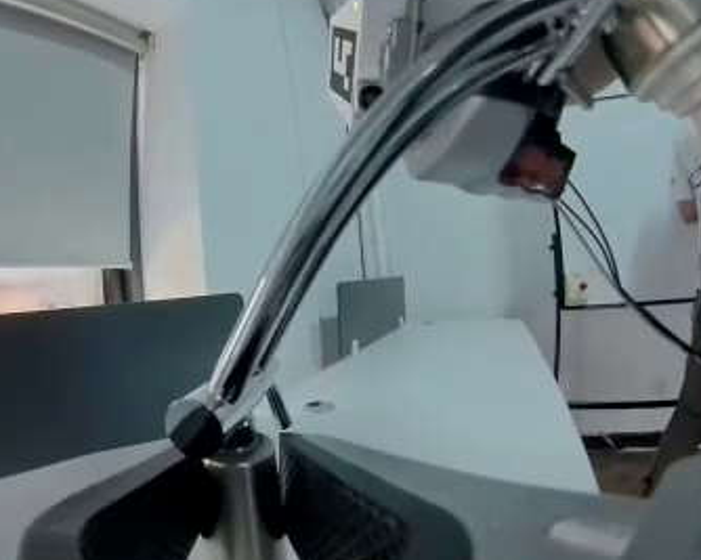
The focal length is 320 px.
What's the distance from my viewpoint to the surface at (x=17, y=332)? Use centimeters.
I'd estimate 22.8 cm.
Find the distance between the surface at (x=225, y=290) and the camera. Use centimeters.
About 65.2 cm.
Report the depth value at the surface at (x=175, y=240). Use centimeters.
62.3 cm from the camera.
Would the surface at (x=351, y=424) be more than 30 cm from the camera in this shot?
yes
